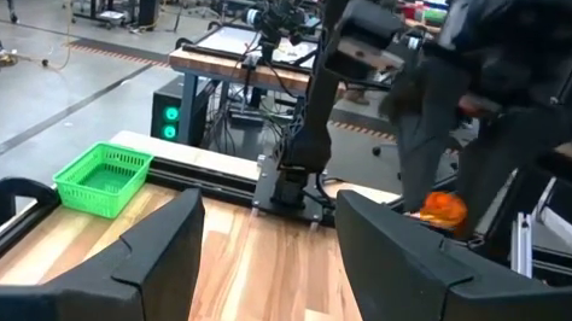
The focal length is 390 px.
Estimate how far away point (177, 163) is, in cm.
78.8
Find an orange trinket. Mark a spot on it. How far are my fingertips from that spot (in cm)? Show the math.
Where the fingertips would meet: pixel (275, 210), depth ~ 11.0 cm
Orange trinket: pixel (442, 209), depth ~ 20.5 cm
Forward = object depth - fingertip depth = 20.5 - 11.0 = 9.5 cm
Right of the fingertips ~ 9.7 cm
Down from the fingertips ~ 1.7 cm
Straight-line distance = sqrt(forward**2 + right**2 + down**2) = sqrt(9.5**2 + 9.7**2 + 1.7**2) = 13.7 cm
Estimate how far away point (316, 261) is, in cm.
61.2
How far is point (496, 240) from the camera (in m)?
0.654
